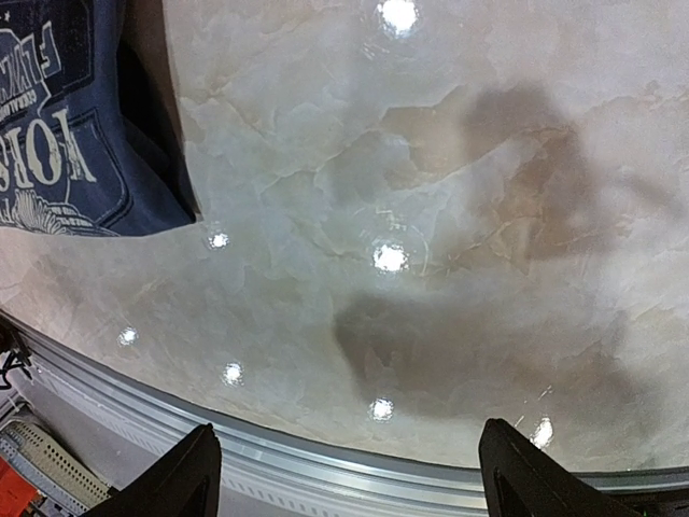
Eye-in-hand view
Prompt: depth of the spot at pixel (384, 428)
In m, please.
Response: 0.198 m

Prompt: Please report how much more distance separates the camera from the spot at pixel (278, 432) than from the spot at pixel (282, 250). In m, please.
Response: 0.073 m

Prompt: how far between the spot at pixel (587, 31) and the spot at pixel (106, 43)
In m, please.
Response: 0.176 m

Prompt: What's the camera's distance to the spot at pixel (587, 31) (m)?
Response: 0.086 m

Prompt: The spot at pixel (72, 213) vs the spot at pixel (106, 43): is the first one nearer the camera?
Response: nope

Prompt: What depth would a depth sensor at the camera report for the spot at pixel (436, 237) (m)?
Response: 0.137 m

